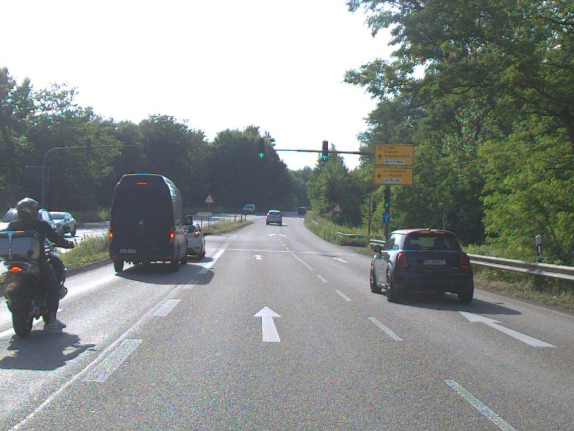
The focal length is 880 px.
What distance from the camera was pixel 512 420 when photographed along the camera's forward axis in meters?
7.19

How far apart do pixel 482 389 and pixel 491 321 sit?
6.09m

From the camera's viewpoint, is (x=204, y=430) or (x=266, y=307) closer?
(x=204, y=430)

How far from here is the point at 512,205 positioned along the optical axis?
31.1m

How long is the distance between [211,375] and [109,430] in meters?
2.60

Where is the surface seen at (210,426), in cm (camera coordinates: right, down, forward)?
(-59, 155, 680)

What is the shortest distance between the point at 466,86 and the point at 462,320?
12795 millimetres

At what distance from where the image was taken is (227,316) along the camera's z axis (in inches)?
578

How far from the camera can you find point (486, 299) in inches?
755

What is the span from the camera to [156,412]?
7282mm

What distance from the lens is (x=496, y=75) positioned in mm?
25336

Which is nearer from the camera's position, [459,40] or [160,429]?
[160,429]

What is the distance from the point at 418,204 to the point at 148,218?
52530 millimetres

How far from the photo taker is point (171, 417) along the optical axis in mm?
7085

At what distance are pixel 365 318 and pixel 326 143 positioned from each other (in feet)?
124

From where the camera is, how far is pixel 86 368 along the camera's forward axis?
9.43 meters

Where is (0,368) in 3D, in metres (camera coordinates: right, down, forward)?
(-3.03, 1.54, 9.33)

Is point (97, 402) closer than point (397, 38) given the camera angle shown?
Yes

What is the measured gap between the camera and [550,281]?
20.7 m

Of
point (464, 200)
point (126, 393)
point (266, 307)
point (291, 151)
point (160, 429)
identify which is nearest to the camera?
point (160, 429)

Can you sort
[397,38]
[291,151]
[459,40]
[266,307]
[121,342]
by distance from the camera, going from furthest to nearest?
1. [291,151]
2. [397,38]
3. [459,40]
4. [266,307]
5. [121,342]

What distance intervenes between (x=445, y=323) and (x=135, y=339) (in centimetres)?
530

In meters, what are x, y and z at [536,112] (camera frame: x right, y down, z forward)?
(8.41, -3.32, 29.88)
